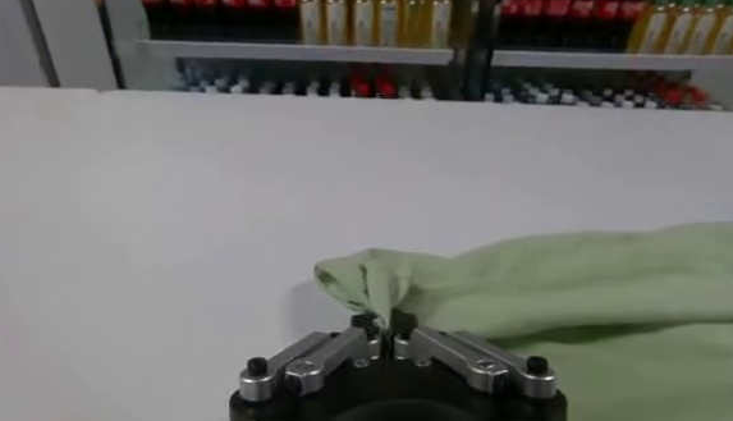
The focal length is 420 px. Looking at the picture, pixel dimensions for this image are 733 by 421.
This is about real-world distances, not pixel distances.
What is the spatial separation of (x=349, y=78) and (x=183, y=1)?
527 mm

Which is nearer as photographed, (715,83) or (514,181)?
(514,181)

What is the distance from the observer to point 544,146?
1.527ft

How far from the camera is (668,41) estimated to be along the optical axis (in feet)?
4.096

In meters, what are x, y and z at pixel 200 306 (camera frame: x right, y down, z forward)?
(-0.102, 0.059, 0.255)

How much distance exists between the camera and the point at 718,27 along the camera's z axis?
1.231 meters

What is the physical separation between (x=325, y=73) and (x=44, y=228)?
1.241 metres

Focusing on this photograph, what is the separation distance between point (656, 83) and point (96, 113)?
1676 mm

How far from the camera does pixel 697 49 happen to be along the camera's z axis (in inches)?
49.71

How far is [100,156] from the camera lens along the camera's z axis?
0.401m

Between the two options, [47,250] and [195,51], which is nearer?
[47,250]

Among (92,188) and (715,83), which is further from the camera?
(715,83)

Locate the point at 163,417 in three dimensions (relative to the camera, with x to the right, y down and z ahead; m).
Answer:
(-0.098, 0.099, 0.197)

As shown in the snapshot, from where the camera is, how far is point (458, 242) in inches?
12.50

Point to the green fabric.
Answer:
(376, 284)

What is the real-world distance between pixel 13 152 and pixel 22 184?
7.2 centimetres

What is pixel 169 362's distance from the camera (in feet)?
0.729

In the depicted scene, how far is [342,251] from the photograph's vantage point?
0.991 ft
